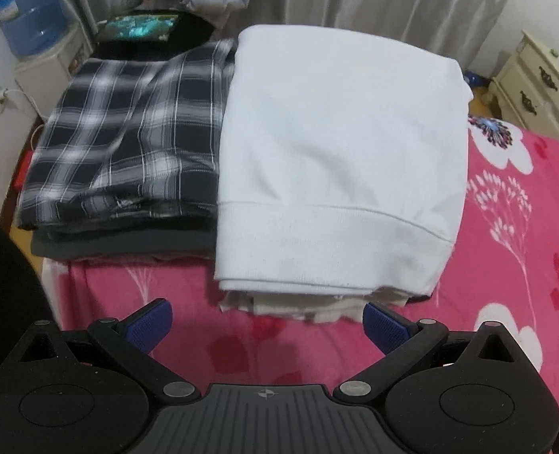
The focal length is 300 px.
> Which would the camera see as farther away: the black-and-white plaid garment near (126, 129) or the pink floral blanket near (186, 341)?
The pink floral blanket.
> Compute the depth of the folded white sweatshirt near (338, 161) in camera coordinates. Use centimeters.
Around 23.2 centimetres.
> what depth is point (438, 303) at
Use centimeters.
Around 35.5 centimetres.
